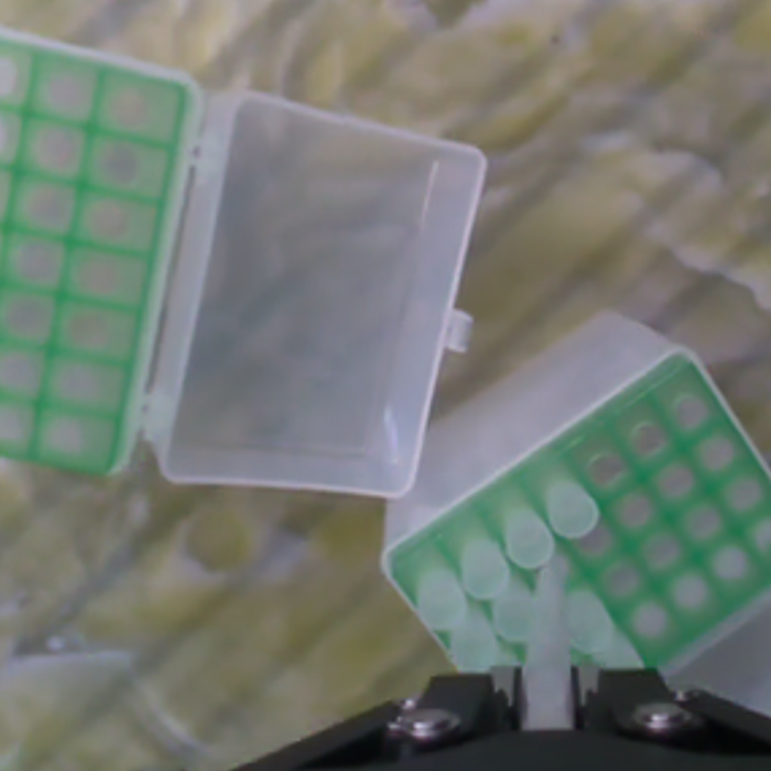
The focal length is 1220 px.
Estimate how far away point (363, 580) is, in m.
0.538
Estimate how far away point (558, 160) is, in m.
0.518
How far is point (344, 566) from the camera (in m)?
0.536
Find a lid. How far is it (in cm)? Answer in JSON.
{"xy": [309, 320], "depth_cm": 51.0}
